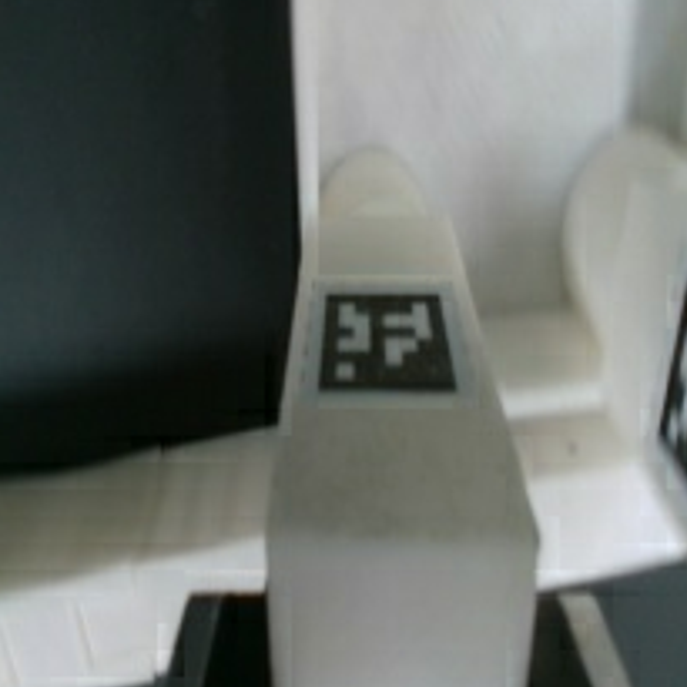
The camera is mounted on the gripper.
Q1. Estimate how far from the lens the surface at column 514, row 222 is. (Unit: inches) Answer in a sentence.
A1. From the viewpoint of this photo, the surface at column 514, row 222 is 5.7 in away.

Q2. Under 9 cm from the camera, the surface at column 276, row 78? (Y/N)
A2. N

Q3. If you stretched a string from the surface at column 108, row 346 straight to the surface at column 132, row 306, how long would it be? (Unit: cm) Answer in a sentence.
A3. The 3D distance between the surface at column 108, row 346 and the surface at column 132, row 306 comes to 1.0 cm.

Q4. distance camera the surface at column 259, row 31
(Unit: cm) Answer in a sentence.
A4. From where the picture was taken, the surface at column 259, row 31 is about 13.0 cm away.

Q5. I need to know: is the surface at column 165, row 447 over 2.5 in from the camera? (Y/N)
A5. Y

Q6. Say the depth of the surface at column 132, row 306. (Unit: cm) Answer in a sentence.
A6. The surface at column 132, row 306 appears at a camera distance of 14.6 cm.

